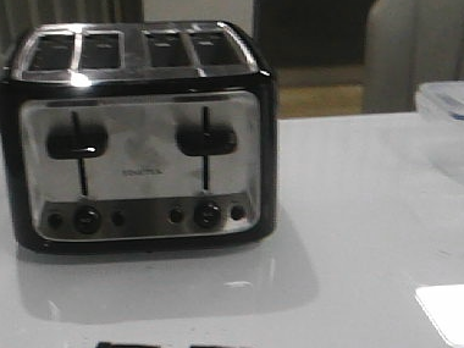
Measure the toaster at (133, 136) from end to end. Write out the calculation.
Real span ≈ 24.7 cm
Edge pixels: (1, 140), (274, 133)
Apparent span = √((274 - 1)² + (140 - 133)²) = 273 px
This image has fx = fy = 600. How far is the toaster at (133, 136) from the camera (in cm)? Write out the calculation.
Depth = focal length · real span / apparent span = 600 · 24.7 / 273 = 54.3 cm
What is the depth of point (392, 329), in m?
0.502
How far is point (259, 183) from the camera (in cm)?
57.1
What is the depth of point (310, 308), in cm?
52.8
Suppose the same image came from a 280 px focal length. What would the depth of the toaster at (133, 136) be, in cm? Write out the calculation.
Depth = focal length · real span / apparent span = 280 · 24.7 / 273 = 25.3 cm
